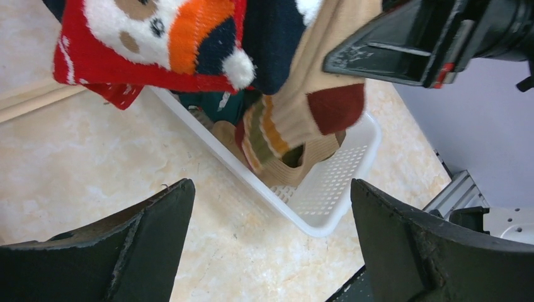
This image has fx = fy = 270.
Question: gripper has to go right for the basket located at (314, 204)?
(A) No
(B) Yes
Answer: B

Question: How far must I push the gripper forward so the fingertips line up with the basket?
(A) 18.9 cm
(B) 13.3 cm
Answer: B

